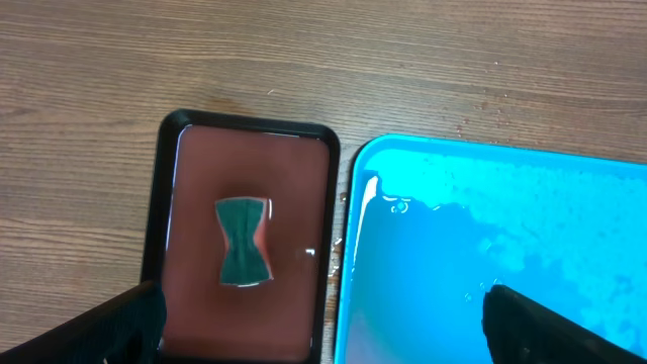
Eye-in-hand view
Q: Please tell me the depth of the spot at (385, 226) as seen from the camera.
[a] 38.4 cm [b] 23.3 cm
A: [a]
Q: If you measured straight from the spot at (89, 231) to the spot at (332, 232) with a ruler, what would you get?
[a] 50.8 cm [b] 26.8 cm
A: [b]
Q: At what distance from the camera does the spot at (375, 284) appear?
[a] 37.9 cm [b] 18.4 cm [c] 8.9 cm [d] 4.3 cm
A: [a]
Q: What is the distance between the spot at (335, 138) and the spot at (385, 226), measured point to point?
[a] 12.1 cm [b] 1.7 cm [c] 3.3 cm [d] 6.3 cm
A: [a]
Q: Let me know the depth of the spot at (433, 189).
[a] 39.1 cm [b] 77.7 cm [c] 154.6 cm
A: [a]
